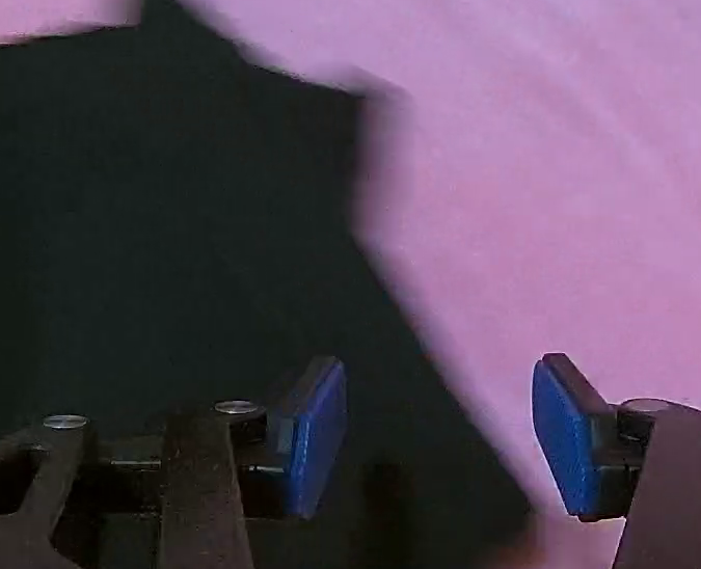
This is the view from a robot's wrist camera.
Query: Which one is closer to the lens, point <604, 535> or point <106, 134>, in this image? Reply in plain English.
Result: Of the two, point <604, 535> and point <106, 134>, the one nearest the camera is point <604, 535>.
Query: How much farther from the camera is point <144, 163> than point <462, 394>? Round it. Reply in plain English.
Result: With point <462, 394> set to zero depth, point <144, 163> sits at 7 centimeters.
Query: If I'm looking through this camera, how far away is point <224, 120>? Round it. Reply in plain English.
Result: Looking through the camera, point <224, 120> is about 30 centimeters away.
Query: At what distance from the camera does point <595, 38> appear? Round it. Reply in plain English.
Result: Seen from the camera, point <595, 38> lies at a depth of 27 centimeters.
